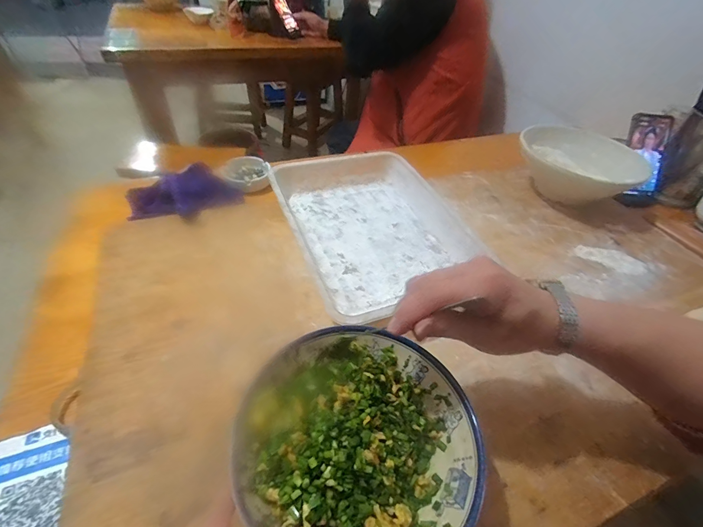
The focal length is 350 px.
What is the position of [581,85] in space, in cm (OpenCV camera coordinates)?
(67.4, -52.1, 101.8)

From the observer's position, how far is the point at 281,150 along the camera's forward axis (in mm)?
2611

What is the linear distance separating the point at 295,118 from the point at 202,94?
0.58 metres

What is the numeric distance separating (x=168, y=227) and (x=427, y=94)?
85.9 centimetres

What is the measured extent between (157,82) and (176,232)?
1.07 m

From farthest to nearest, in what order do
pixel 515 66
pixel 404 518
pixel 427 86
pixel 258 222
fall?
1. pixel 515 66
2. pixel 427 86
3. pixel 258 222
4. pixel 404 518

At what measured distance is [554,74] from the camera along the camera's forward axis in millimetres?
1072

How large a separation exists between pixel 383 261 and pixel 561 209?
37.8cm

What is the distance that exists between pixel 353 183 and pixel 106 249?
0.39 meters

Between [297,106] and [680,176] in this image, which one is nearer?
[680,176]

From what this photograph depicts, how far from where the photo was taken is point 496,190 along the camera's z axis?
2.216 feet

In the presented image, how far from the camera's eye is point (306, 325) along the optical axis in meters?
0.42

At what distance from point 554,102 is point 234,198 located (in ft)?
3.63

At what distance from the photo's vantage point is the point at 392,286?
46.4 centimetres

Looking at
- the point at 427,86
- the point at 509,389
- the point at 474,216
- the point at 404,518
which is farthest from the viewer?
the point at 427,86

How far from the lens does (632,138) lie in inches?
27.56

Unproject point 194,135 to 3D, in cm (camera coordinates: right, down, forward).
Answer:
(-95.9, -78.1, 212.8)

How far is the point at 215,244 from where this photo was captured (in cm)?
50.0

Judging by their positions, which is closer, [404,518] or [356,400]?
[404,518]

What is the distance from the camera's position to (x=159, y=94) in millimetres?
1293

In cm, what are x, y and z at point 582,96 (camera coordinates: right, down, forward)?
(69.4, -50.1, 104.6)

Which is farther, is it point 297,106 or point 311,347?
point 297,106

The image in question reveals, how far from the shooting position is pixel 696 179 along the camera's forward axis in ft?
2.41
